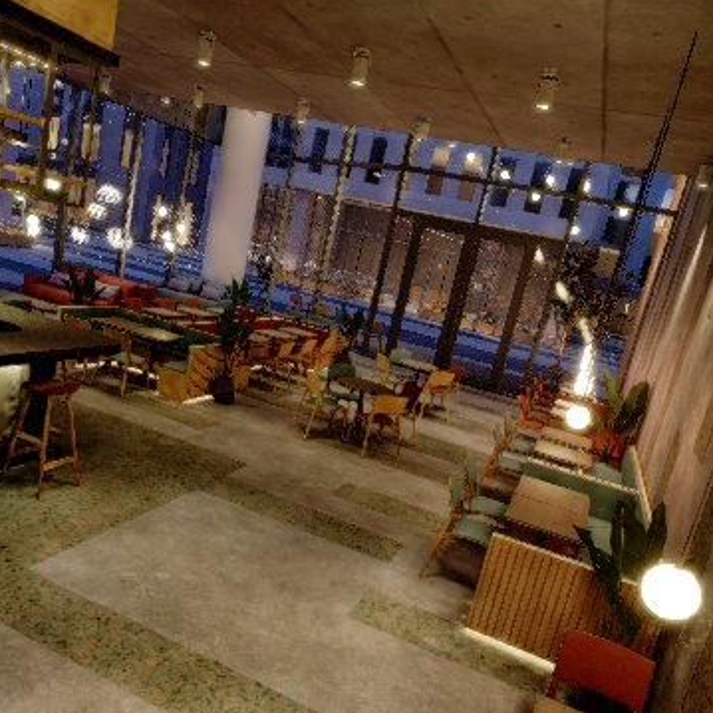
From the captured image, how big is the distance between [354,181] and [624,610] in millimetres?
39373

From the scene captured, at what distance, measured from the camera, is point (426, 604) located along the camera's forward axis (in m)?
4.89

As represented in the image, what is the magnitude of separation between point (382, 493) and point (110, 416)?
3.40 m

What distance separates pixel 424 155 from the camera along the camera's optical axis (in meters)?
39.3

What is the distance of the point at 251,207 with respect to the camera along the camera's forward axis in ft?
58.5

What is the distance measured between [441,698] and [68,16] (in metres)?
5.68

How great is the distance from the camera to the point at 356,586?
4926 millimetres

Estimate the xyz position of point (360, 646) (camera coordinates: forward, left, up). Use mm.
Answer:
(4175, -22, -1965)

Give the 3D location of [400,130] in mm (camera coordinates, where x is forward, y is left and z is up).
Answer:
(10998, -719, 3780)

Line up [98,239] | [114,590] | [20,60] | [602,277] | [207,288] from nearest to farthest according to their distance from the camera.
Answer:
[114,590], [20,60], [207,288], [98,239], [602,277]

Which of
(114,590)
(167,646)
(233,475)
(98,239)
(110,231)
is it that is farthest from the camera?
(110,231)

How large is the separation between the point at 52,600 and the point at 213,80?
342 inches

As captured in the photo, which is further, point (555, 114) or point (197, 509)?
point (555, 114)

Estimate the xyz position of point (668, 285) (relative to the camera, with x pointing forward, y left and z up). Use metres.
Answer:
(10.94, -5.24, 1.17)

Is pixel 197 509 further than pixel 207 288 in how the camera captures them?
No

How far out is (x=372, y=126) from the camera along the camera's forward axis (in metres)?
11.2

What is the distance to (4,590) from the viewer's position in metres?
3.91

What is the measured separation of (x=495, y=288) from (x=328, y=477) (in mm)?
40778

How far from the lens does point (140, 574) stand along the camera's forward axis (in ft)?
14.5

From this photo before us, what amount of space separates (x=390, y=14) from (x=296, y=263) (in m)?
38.5

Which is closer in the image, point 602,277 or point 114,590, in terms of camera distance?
point 114,590

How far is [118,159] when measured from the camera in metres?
48.4

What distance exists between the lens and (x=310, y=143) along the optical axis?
41.8 m
